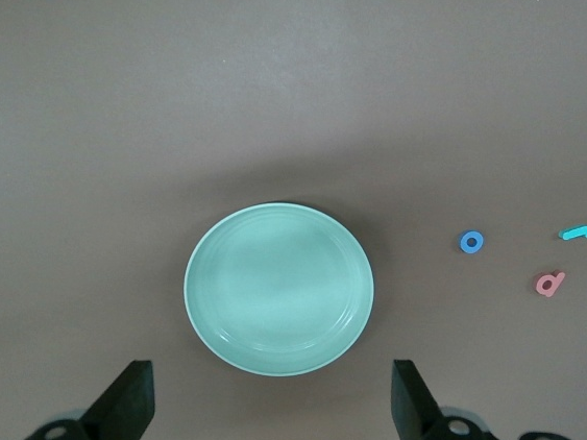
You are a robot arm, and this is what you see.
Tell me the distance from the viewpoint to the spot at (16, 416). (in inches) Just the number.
19.2
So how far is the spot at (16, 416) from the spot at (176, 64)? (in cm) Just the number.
45.6
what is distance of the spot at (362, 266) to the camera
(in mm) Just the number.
421
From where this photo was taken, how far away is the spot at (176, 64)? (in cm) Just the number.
38.7
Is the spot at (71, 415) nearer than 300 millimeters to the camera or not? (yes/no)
no
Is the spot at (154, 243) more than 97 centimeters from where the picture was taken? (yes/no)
no
